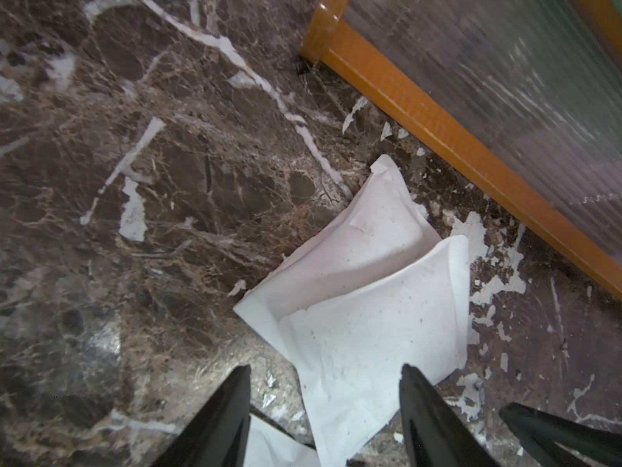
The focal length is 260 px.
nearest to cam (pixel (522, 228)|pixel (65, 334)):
Pixel (65, 334)
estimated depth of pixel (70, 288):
12.0 cm
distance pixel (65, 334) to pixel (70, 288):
1.9 cm
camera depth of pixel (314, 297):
13.8 cm
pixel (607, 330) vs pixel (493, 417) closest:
Pixel (493, 417)
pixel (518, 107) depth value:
19.4 cm
